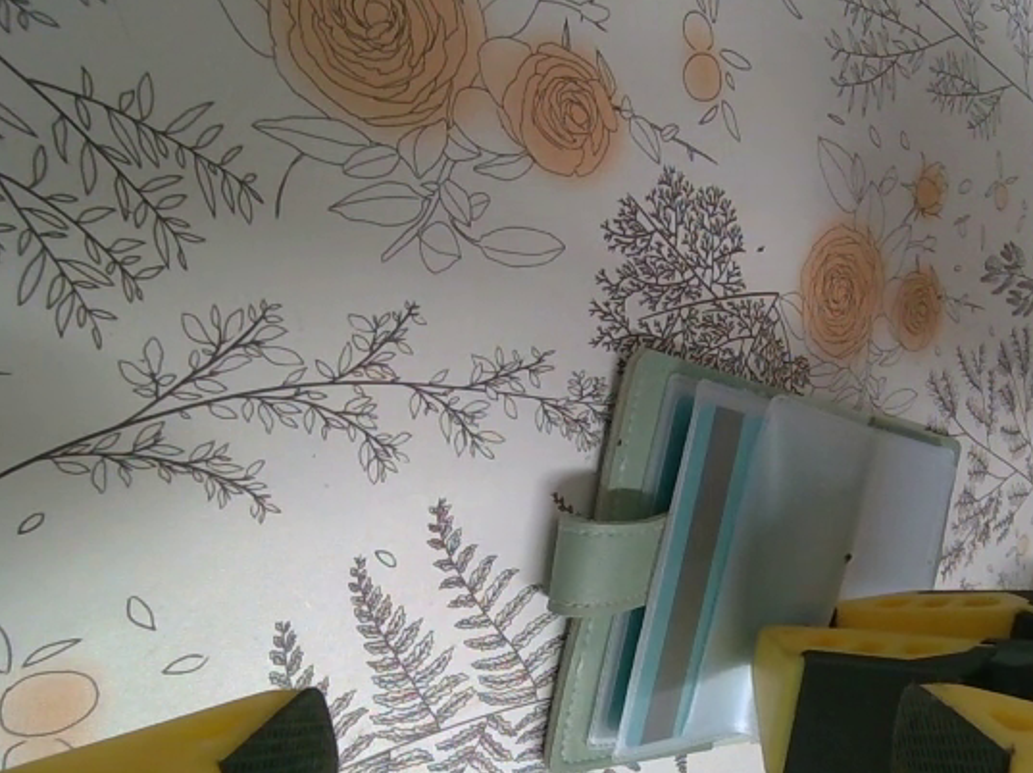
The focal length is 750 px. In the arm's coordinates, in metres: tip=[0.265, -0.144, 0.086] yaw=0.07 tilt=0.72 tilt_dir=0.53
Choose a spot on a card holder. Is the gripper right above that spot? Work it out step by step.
Card holder: pixel (751, 543)
Spot straight below the gripper: (390, 577)
Error right in the image ≈ 0.098 m
Error up in the image ≈ -0.010 m (measured in the arm's xy plane; from this camera angle, the point appears above the landing spot)
Image right, in the arm's axes = (cos(yaw), sin(yaw)) = (cos(0.07), sin(0.07)) = (0.998, 0.070)
Image up, in the arm's axes = (-sin(yaw), cos(yaw)) = (-0.070, 0.998)
Move = error right * image right + error up * image up = 0.098 * (0.998, 0.070) + (-0.010) * (-0.070, 0.998) = (0.099, -0.003) m
Goal = tip + move = (0.265, -0.144) + (0.099, -0.003) = (0.364, -0.147) m
Distance to move = sqrt(0.099^2 + (-0.003)^2) = 0.099 m
Lined up (within 0.02 m)? 0.099 >= 0.02, so no
